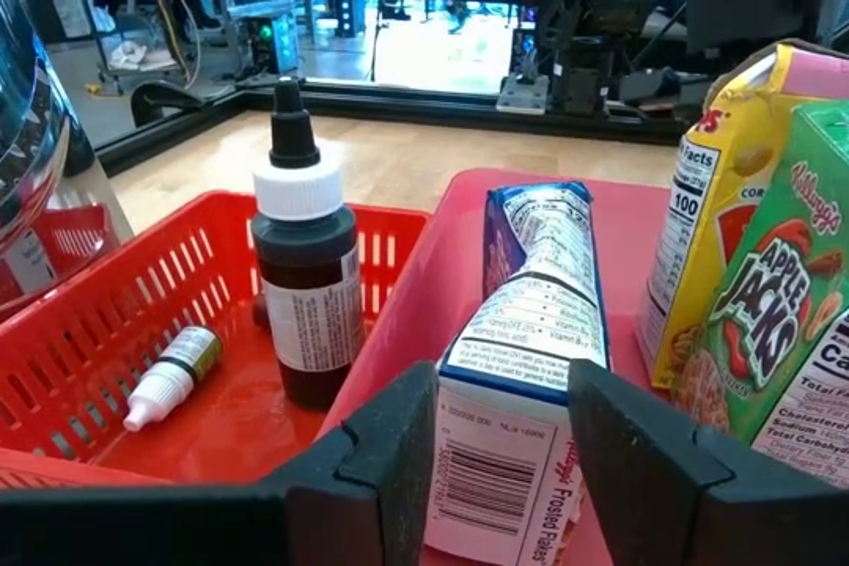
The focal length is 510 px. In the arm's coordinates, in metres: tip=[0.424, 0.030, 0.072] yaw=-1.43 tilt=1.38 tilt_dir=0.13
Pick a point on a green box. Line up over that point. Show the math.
Green box: pixel (841, 299)
Spot straight below the gripper: (493, 426)
Error right in the picture ≈ 0.070 m
Error up in the picture ≈ 0.004 m
Picture right, in the arm's axes = (cos(yaw), sin(yaw)) = (cos(-1.43), sin(-1.43)) = (0.140, -0.990)
Picture up, in the arm's axes = (-sin(yaw), cos(yaw)) = (0.990, 0.140)
Move = error right × picture right + error up × picture up = 0.070 × (0.140, -0.990) + 0.004 × (0.990, 0.140) = (0.014, -0.069) m
Target = tip + move = (0.424, 0.030) + (0.014, -0.069) = (0.438, -0.039) m
Distance to move = √(0.014² + (-0.069)²) = 0.070 m
Lined up before moving (within 0.02 m)? 0.070 ≥ 0.02, so no
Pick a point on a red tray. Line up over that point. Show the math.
Red tray: pixel (87, 346)
Spot straight below the gripper: (493, 426)
Error right in the picture ≈ -0.136 m
Error up in the picture ≈ 0.055 m
Picture right, in the arm's axes = (cos(yaw), sin(yaw)) = (cos(-1.43), sin(-1.43)) = (0.140, -0.990)
Picture up, in the arm's axes = (-sin(yaw), cos(yaw)) = (0.990, 0.140)
Move = error right × picture right + error up × picture up = -0.136 × (0.140, -0.990) + 0.055 × (0.990, 0.140) = (0.035, 0.142) m
Target = tip + move = (0.424, 0.030) + (0.035, 0.142) = (0.459, 0.172) m
Distance to move = √(0.035² + 0.142²) = 0.146 m
Lined up before moving (within 0.02 m)? 0.146 ≥ 0.02, so no
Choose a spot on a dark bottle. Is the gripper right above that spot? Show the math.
Dark bottle: pixel (307, 269)
Spot straight below the gripper: (493, 426)
Error right in the picture ≈ -0.056 m
Error up in the picture ≈ 0.056 m
Picture right, in the arm's axes = (cos(yaw), sin(yaw)) = (cos(-1.43), sin(-1.43)) = (0.140, -0.990)
Picture up, in the arm's axes = (-sin(yaw), cos(yaw)) = (0.990, 0.140)
Move = error right × picture right + error up × picture up = -0.056 × (0.140, -0.990) + 0.056 × (0.990, 0.140) = (0.048, 0.063) m
Target = tip + move = (0.424, 0.030) + (0.048, 0.063) = (0.472, 0.093) m
Distance to move = √(0.048² + 0.063²) = 0.079 m
Lined up (within 0.02 m)? 0.079 ≥ 0.02, so no
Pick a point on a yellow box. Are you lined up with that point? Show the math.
Yellow box: pixel (714, 205)
Spot straight below the gripper: (493, 426)
Error right in the picture ≈ 0.079 m
Error up in the picture ≈ 0.079 m
Picture right, in the arm's axes = (cos(yaw), sin(yaw)) = (cos(-1.43), sin(-1.43)) = (0.140, -0.990)
Picture up, in the arm's axes = (-sin(yaw), cos(yaw)) = (0.990, 0.140)
Move = error right × picture right + error up × picture up = 0.079 × (0.140, -0.990) + 0.079 × (0.990, 0.140) = (0.089, -0.067) m
Target = tip + move = (0.424, 0.030) + (0.089, -0.067) = (0.513, -0.037) m
Distance to move = √(0.089² + (-0.067)²) = 0.111 m
Lined up (within 0.02 m)? 0.111 ≥ 0.02, so no
